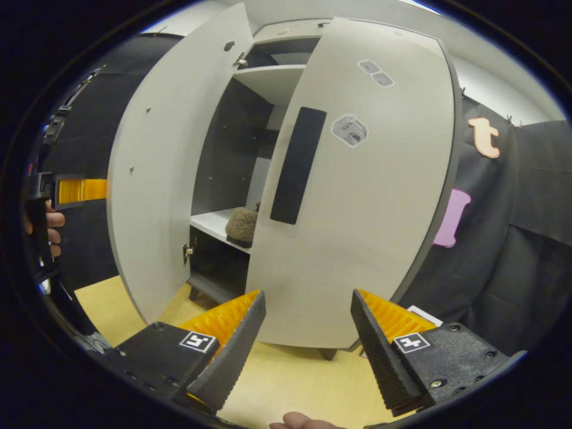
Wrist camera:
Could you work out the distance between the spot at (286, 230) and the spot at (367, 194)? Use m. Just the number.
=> 0.113
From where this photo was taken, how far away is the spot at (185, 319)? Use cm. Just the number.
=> 43.2
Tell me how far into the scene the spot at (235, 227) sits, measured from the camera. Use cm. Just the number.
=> 34.8
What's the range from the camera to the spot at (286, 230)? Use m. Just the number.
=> 0.238
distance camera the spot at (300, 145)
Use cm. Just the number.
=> 19.7
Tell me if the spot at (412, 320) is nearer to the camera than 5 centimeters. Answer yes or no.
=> no
